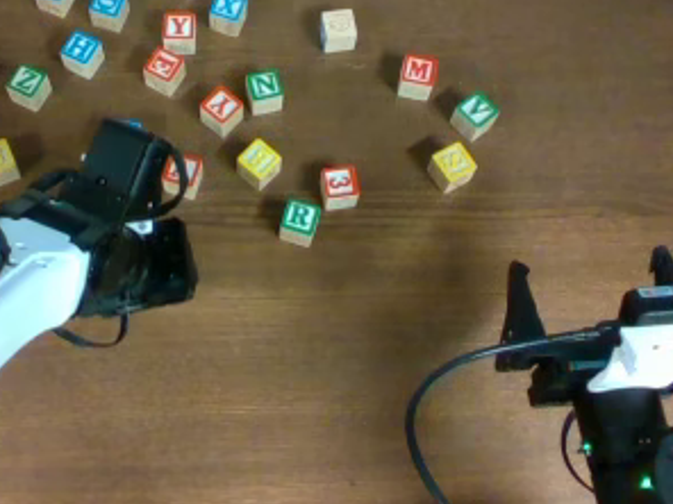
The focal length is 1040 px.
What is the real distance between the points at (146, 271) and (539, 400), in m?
0.304
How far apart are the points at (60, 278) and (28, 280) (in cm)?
3.3
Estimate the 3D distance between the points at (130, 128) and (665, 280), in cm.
39.9
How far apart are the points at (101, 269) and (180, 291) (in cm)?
16.4
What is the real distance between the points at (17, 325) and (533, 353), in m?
0.358
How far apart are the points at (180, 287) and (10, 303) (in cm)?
27.3
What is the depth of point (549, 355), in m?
0.712
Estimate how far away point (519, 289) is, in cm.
74.6
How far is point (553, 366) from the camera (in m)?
0.703
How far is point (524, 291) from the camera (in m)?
0.743
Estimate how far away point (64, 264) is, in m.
0.615
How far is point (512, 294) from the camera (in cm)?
76.8
